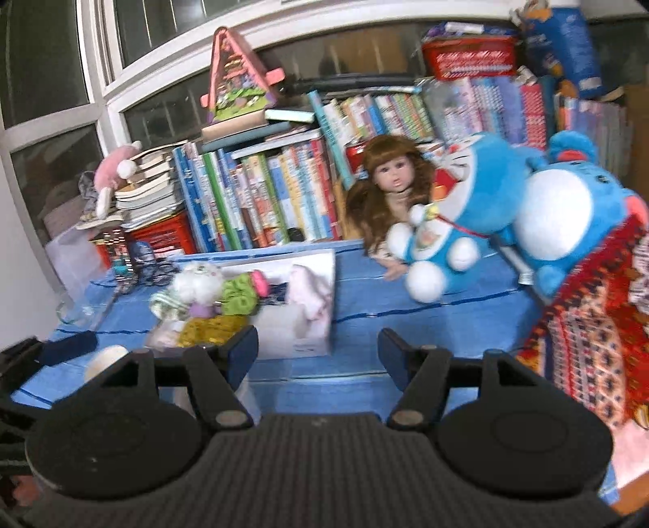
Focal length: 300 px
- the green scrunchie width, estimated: 5 centimeters
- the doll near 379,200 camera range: 52 centimeters
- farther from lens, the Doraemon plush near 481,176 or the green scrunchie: the green scrunchie
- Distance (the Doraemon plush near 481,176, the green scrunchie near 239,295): 37 centimeters
